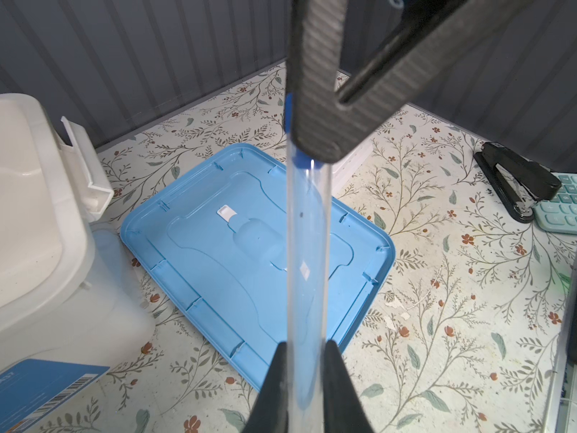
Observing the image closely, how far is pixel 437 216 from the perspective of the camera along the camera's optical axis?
1.243ft

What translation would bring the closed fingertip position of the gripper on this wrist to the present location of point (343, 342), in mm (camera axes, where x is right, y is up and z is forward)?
(58, -83, 180)

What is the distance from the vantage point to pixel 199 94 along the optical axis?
0.59 metres

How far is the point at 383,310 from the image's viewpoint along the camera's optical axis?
11.85 inches

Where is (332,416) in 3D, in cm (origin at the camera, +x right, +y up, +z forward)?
(1.2, -4.8, 6.1)

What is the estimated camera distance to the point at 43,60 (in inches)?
15.32

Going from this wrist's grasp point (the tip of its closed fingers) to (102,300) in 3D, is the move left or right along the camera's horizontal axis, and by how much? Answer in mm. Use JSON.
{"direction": "left", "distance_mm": 143}

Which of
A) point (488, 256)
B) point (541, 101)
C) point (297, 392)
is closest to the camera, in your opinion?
point (297, 392)

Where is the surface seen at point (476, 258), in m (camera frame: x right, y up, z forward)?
(0.276, -0.057, 0.336)

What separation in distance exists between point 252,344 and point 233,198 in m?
0.20

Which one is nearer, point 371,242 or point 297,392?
point 297,392

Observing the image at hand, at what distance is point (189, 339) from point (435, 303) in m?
0.31

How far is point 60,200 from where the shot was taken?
0.18 meters

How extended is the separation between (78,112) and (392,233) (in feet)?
1.86

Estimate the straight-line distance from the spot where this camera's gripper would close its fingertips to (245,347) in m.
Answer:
0.21

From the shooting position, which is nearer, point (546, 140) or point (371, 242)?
point (371, 242)

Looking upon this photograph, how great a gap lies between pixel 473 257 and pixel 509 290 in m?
0.06

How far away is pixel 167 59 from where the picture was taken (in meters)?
0.50

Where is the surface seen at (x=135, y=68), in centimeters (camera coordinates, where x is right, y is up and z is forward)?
(-28.3, 25.7, 47.4)

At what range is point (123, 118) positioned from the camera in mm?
506

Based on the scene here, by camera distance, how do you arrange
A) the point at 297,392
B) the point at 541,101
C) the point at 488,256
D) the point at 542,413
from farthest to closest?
the point at 541,101 > the point at 488,256 > the point at 542,413 > the point at 297,392

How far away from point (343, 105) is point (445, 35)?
0.087 ft

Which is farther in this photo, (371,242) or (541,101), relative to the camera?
(541,101)

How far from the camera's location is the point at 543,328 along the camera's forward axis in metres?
0.28

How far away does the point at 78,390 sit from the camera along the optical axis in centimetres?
24.9

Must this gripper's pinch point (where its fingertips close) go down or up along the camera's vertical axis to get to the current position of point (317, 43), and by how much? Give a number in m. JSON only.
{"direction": "up", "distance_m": 0.088}

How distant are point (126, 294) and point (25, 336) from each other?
0.08m
